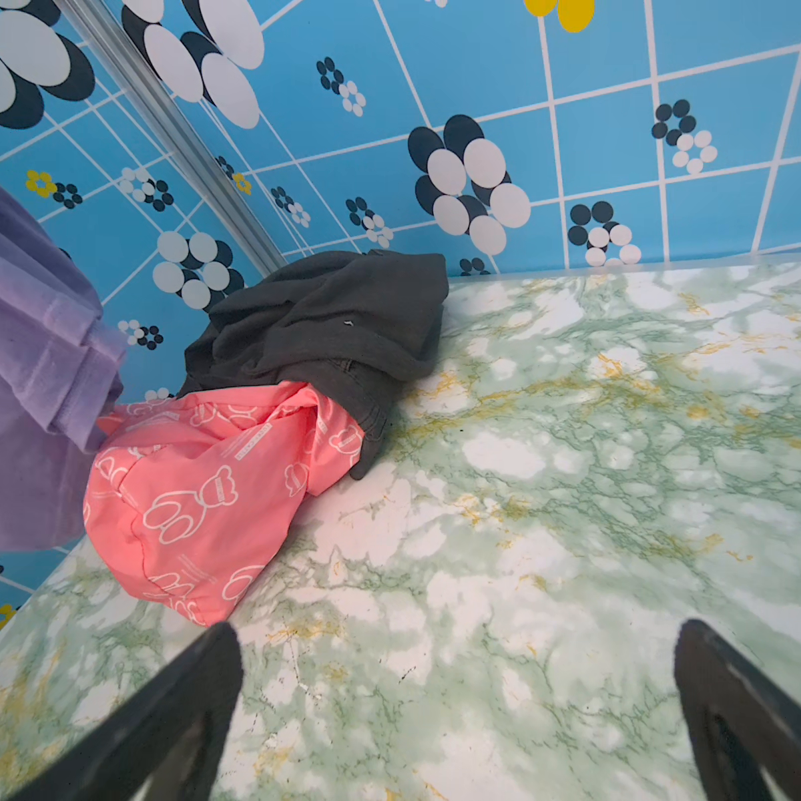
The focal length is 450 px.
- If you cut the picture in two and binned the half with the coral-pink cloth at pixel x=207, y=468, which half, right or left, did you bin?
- left
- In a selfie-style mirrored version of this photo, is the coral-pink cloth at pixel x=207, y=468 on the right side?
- yes
